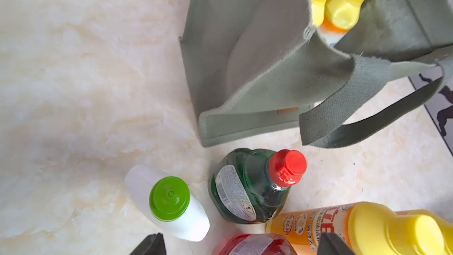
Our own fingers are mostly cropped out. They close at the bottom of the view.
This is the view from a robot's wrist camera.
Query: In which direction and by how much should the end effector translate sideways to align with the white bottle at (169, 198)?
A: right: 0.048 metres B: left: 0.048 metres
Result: B
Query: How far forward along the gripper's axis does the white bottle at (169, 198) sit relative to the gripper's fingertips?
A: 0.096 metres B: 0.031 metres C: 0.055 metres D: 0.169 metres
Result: C
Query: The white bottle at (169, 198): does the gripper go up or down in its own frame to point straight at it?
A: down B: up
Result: A
